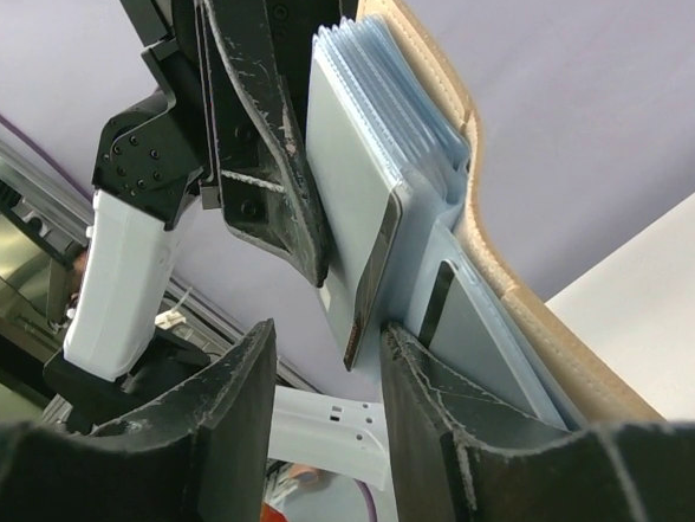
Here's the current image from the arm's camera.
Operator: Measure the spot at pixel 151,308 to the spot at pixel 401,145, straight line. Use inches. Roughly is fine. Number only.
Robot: 13
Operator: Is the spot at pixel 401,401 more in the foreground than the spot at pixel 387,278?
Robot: yes
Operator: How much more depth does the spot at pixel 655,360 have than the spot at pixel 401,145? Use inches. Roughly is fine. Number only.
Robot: 15
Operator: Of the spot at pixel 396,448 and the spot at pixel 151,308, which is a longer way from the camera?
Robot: spot at pixel 151,308
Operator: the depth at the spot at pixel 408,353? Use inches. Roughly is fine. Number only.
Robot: 4
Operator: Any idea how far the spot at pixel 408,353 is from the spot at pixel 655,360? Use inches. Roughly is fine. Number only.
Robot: 18
